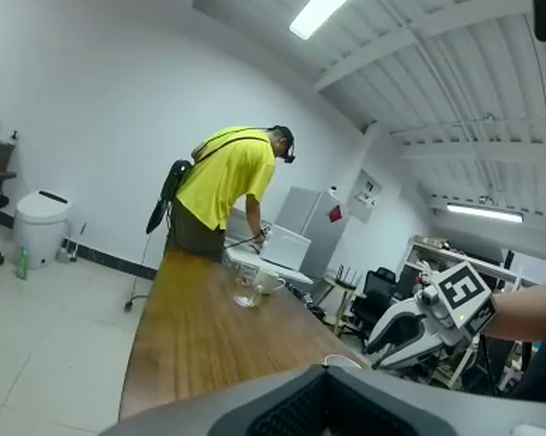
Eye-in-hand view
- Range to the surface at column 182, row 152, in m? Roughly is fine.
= 2.1
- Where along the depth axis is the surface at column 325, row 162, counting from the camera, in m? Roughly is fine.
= 2.6
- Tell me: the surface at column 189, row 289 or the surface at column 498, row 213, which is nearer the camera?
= surface at column 189, row 289
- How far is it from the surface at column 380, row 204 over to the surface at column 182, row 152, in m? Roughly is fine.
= 2.5
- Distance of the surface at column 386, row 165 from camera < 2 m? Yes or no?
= No
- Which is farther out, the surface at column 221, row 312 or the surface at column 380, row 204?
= surface at column 380, row 204
